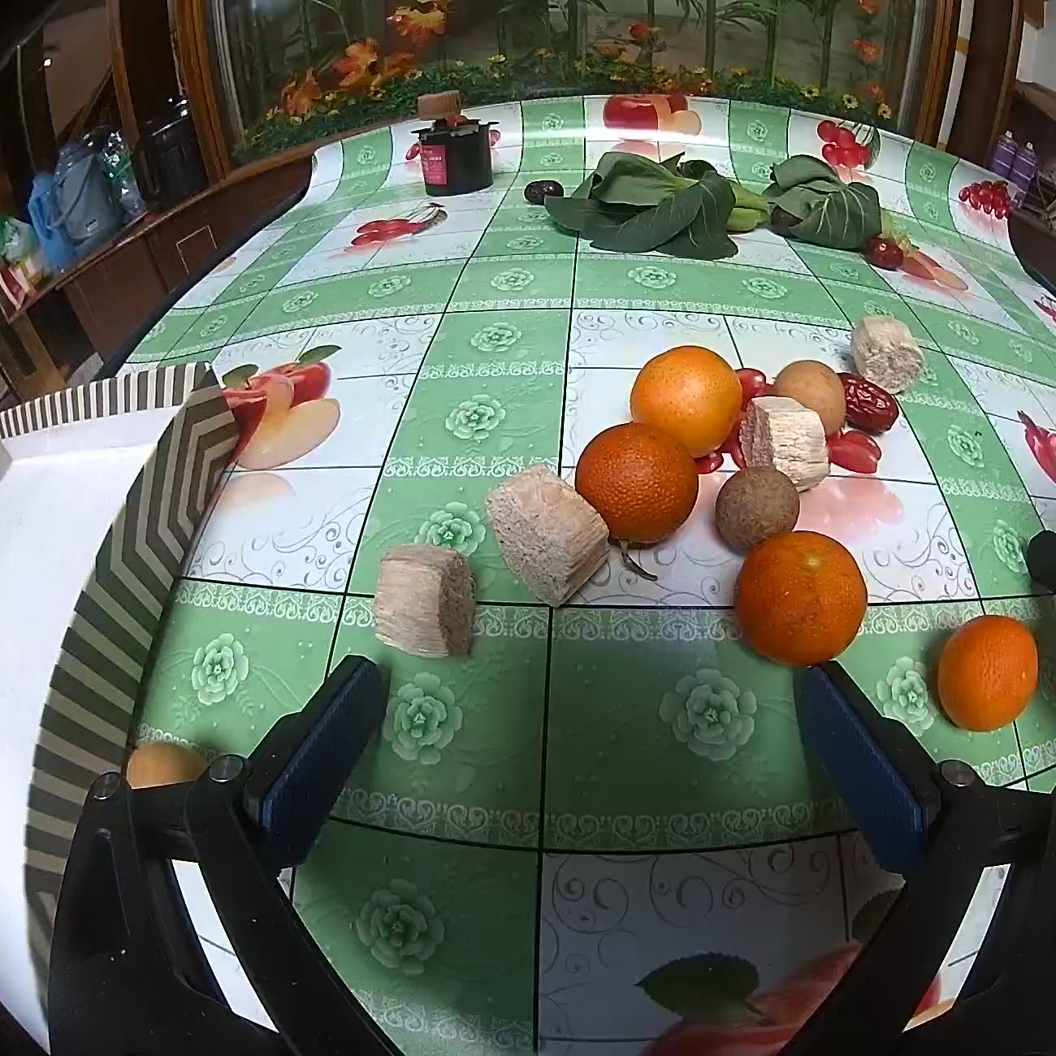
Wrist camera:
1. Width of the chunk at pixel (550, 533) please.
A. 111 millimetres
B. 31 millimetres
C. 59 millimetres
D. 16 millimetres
B
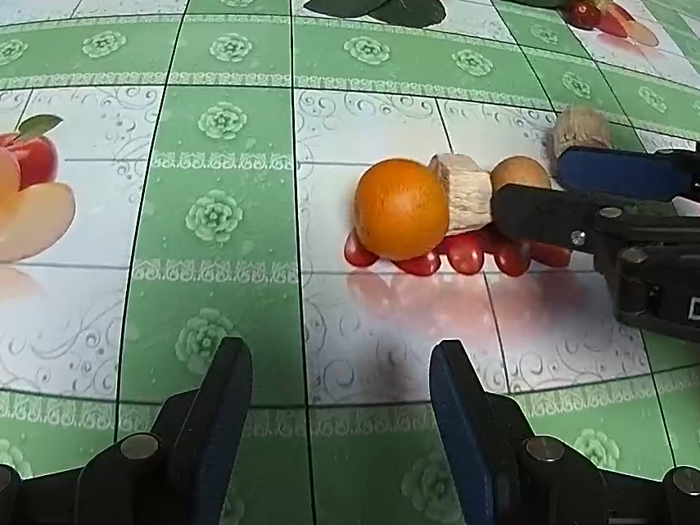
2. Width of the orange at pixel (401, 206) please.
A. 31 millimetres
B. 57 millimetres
A
